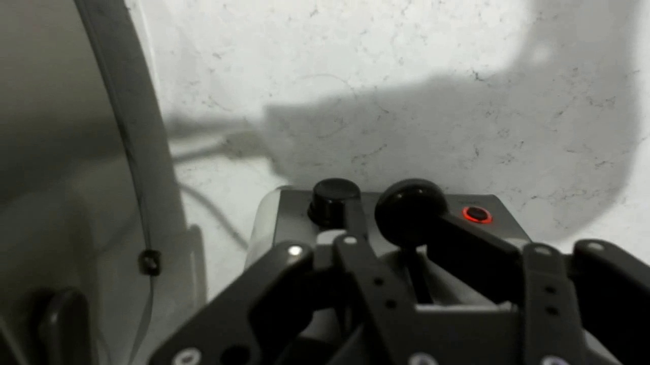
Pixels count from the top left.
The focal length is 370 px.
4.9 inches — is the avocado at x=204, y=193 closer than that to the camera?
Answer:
This photo doesn't show any avocado.
Find the depth of the button at x=478, y=214.
Answer:
Roughly 8.0 inches.
Guess how far pixel x=317, y=174 is from the lens.
Answer:
Roughly 9.6 inches.
